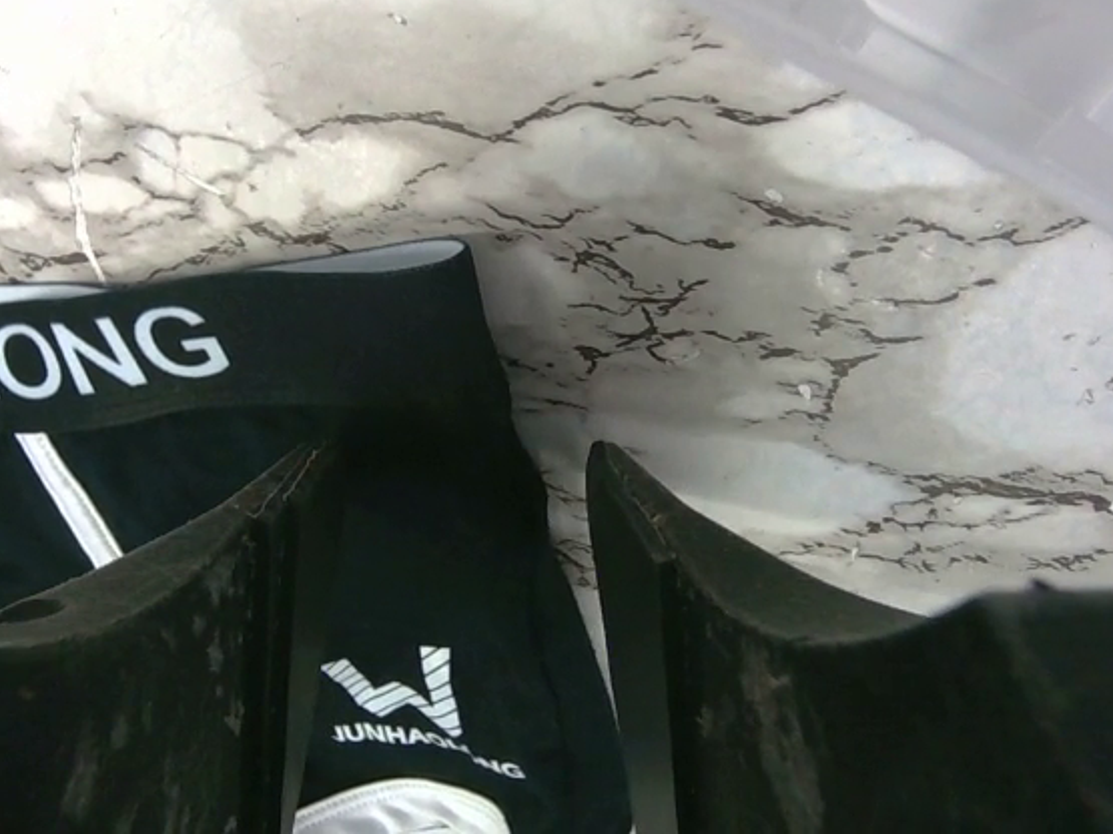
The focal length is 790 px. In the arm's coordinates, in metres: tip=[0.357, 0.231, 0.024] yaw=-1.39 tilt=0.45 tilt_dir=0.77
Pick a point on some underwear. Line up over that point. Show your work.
Underwear: pixel (41, 428)
Where the gripper would land: (469, 452)
Gap right in the image ~ -0.100 m
Gap up in the image ~ -0.007 m (measured in the arm's xy plane; from this camera angle, the point appears above the landing spot)
Image right, in the arm's axes = (cos(yaw), sin(yaw)) = (cos(-1.39), sin(-1.39)) = (0.180, -0.984)
Image up, in the arm's axes = (-sin(yaw), cos(yaw)) = (0.984, 0.180)
Move = gap right * image right + gap up * image up = -0.100 * (0.180, -0.984) + (-0.007) * (0.984, 0.180) = (-0.025, 0.097) m
New position = tip + move = (0.357, 0.231) + (-0.025, 0.097) = (0.332, 0.328) m
Distance to move = sqrt((-0.025)**2 + 0.097**2) = 0.100 m
Lined up before moving (within 0.02 m)? 0.100 >= 0.02, so no
